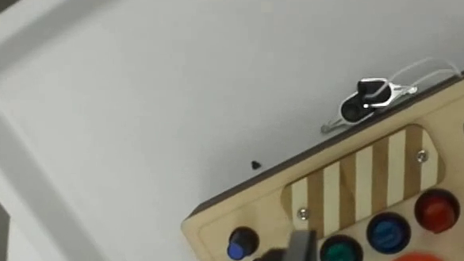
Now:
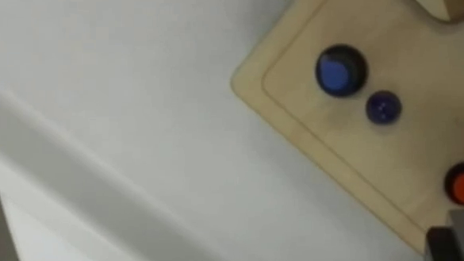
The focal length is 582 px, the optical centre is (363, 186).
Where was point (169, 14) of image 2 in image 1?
[160, 157]
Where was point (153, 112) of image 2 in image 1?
[129, 205]
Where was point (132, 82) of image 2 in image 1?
[123, 184]
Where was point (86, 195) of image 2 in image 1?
[69, 242]
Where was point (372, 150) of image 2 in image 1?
out of view
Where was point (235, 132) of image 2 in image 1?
[176, 234]
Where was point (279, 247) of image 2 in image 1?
out of view
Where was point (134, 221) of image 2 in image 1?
out of view
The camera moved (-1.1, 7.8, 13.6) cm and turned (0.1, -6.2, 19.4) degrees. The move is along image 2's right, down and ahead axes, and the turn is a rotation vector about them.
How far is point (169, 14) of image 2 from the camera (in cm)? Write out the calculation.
In image 1: (160, 157)
Lens distortion: small
Corrected for the turn = (160, 157) rotated by (-0.1, 6.2, -19.4) degrees = (229, 215)
Parallax in y = 215 - 14 = 201 px
Pixels from centre = 215 - 186 = 29 px
Depth = (focal length × move down - pixels from centre × move ahead) / parallax = (582 × 7.8 - 29 × 13.6) / 201 = (4539.6 - 394.4) / 201 = 4145.2 / 201 = 20.6 cm
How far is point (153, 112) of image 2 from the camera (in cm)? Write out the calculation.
In image 1: (129, 205)
Lens distortion: small
Corrected for the turn = (129, 205) rotated by (-0.1, 6.2, -19.4) degrees = (217, 269)
Parallax in y = 269 - 112 = 157 px
Pixels from centre = 269 - 186 = 83 px
Depth = (focal length × move down - pixels from centre × move ahead) / parallax = (582 × 7.8 - 83 × 13.6) / 157 = (4539.6 - 1128.8) / 157 = 3410.8 / 157 = 21.7 cm
